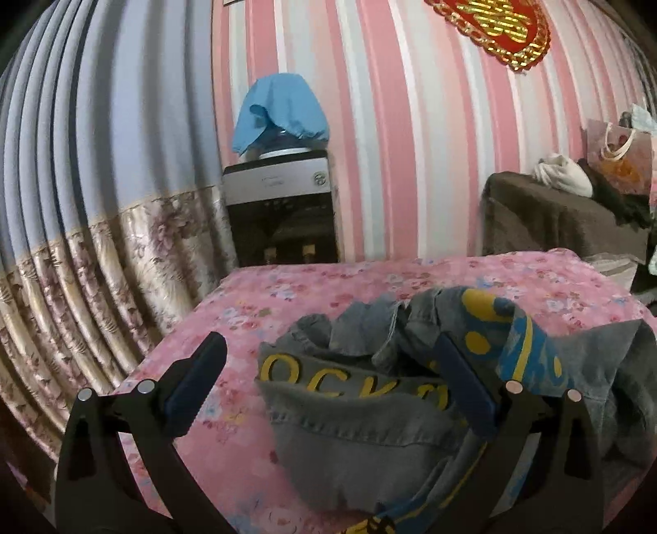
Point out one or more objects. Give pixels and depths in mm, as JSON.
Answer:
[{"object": "grey denim jacket", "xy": [370, 415], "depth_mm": 182}]

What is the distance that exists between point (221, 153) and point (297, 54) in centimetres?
58.3

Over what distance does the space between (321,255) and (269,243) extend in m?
0.18

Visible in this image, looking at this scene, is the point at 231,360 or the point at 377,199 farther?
the point at 377,199

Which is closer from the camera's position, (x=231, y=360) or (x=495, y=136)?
(x=231, y=360)

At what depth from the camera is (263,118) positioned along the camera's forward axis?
729mm

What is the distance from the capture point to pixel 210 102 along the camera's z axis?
34.86 inches

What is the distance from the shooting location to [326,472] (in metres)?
0.15

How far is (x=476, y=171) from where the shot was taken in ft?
3.01

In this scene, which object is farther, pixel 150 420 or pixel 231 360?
pixel 231 360

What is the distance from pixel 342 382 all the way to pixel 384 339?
6.3 centimetres

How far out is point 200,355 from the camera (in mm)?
85

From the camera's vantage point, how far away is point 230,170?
0.73 metres

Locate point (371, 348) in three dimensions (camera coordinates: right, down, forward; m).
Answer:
(0.049, 0.097, 0.274)

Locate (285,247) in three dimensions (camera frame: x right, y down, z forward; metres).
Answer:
(-0.145, -0.055, 0.849)

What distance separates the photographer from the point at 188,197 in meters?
0.72

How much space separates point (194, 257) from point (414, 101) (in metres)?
1.03

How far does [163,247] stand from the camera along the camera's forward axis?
1.865 feet
